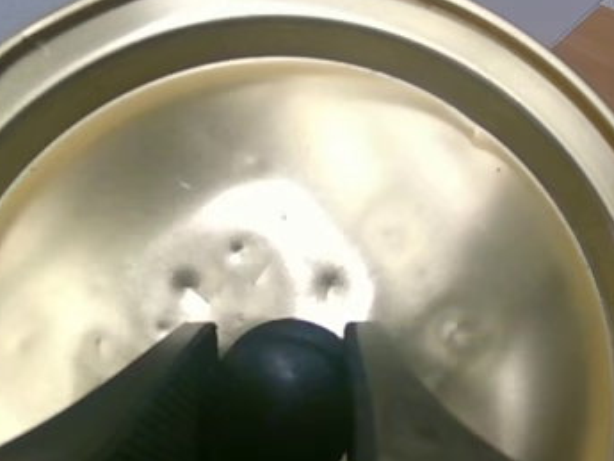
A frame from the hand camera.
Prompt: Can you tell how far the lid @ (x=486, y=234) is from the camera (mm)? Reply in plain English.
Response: Relative to the camera, the lid @ (x=486, y=234) sits at a depth of 142 mm.

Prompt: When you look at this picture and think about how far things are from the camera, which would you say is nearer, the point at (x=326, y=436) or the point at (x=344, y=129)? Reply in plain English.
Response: Out of the point at (x=326, y=436) and the point at (x=344, y=129), closest to the camera is the point at (x=326, y=436).

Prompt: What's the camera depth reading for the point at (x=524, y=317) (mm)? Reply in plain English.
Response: From the lens, the point at (x=524, y=317) is about 140 mm away.

